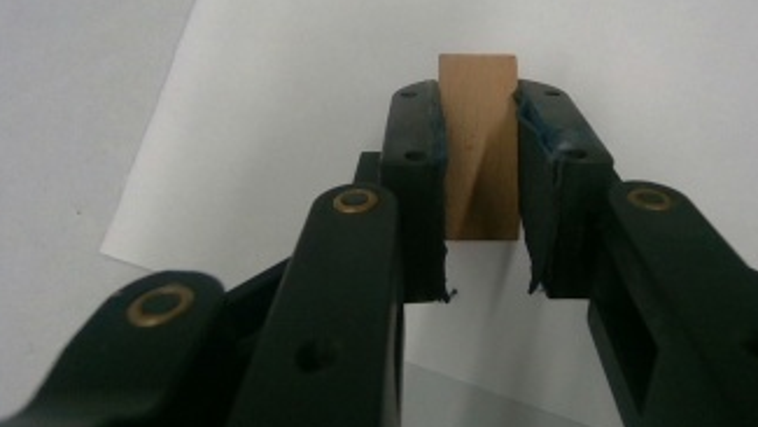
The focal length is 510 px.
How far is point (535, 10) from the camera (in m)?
0.120
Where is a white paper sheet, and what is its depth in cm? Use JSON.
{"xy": [306, 29], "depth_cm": 12.3}
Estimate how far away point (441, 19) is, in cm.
12.1
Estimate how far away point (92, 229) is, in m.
0.120
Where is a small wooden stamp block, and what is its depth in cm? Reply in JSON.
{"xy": [476, 152], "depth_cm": 10.1}
